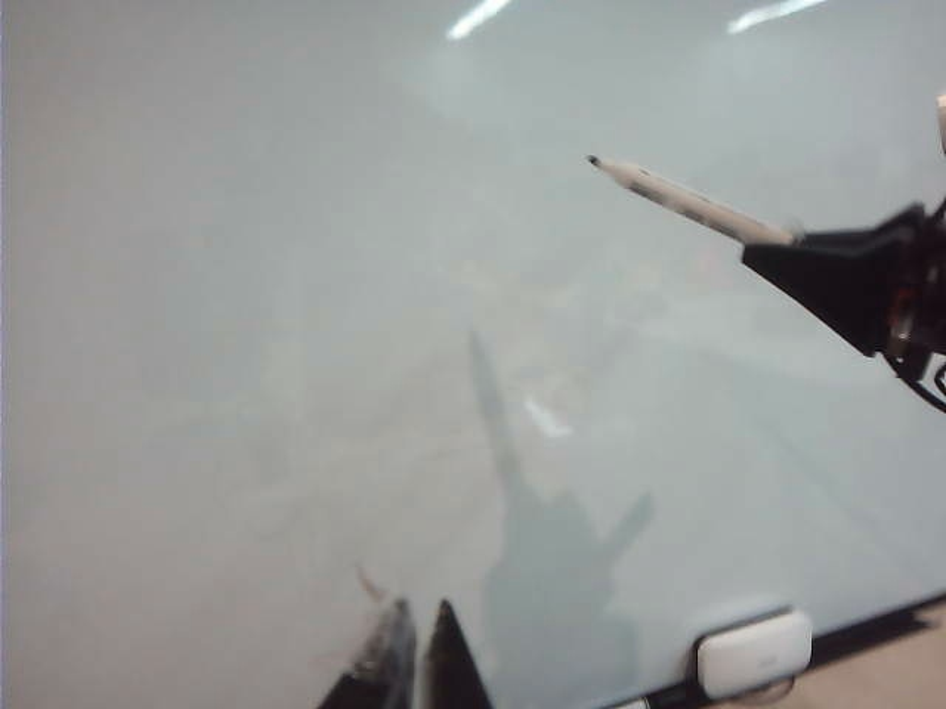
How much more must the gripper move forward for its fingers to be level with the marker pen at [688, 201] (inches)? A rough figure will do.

12 inches

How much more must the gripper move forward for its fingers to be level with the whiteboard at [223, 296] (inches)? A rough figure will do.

14 inches

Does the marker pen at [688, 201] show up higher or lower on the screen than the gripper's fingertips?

higher

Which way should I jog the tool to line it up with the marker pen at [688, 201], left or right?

right

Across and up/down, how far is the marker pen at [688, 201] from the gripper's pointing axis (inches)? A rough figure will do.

right by 5 inches and down by 1 inch

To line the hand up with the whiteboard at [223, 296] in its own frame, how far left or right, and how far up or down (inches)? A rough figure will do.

left by 7 inches and down by 4 inches

